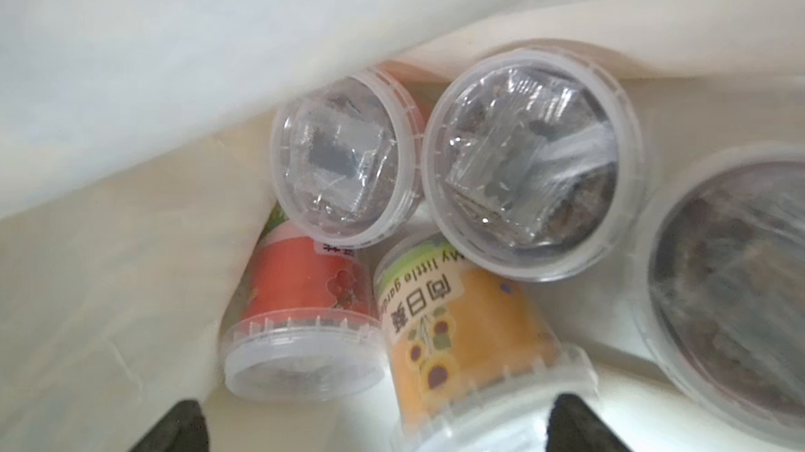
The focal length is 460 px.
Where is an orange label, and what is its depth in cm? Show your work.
Position in the image: (467, 331)
Edges: (416, 245), (482, 387)
Span in the image = sqrt((482 - 416)^2 + (387 - 245)^2) = 157 px
Actual span ≈ 4.8 cm
Distance = focal length * actual span / span in the image = 460 * 4.8 / 157 = 14.1 cm
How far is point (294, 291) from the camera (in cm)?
17.8
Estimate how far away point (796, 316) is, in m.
0.110
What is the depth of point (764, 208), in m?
0.117
